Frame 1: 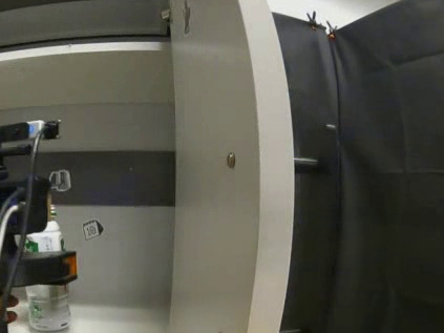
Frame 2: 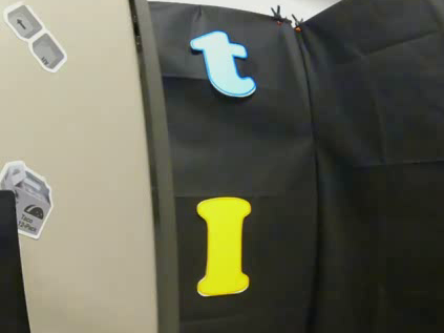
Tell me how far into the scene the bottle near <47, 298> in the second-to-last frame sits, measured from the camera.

38.2 cm

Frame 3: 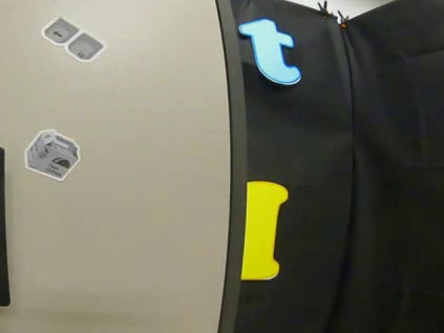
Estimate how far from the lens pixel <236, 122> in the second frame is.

102.2 cm

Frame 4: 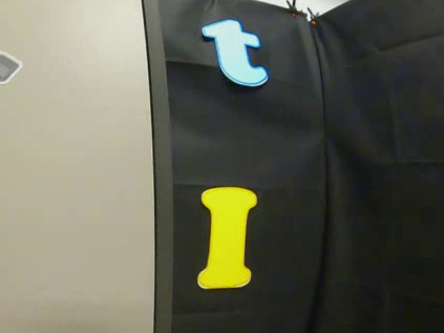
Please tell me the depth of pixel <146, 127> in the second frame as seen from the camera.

33.4 cm

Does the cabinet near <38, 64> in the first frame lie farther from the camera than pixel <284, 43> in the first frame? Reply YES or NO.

NO

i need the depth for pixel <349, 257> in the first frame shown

103.0 cm

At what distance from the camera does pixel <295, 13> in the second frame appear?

123.7 cm

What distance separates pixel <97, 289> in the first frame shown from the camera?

60.7 cm

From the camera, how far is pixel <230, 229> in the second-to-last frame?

31.9 cm

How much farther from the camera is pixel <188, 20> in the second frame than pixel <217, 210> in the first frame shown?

86.3 cm

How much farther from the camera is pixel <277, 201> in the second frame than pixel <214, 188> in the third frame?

71.4 cm

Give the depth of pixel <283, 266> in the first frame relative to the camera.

12.6 cm

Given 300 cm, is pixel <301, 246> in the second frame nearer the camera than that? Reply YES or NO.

YES

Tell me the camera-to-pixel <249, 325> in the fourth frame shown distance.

93.5 cm

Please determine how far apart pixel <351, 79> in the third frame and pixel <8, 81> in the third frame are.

112.0 cm

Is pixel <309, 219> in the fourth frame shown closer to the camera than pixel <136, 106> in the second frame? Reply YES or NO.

NO

